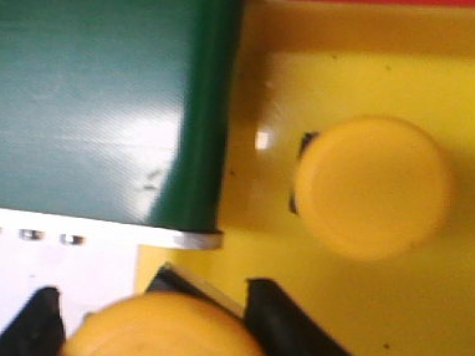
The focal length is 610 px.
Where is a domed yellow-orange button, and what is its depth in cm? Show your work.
Pixel: (373, 178)
Opposite edges: (374, 117), (374, 259)
Apparent size = 259 - 117 = 142 px
Physical size ~ 3.6 cm
Depth = focal length * physical size / apparent size = 610 * 3.6 / 142 = 15.5 cm
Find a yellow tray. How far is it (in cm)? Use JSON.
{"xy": [448, 319], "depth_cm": 22.1}
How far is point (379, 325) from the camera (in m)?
0.226
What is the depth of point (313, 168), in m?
0.158
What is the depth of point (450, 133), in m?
0.221
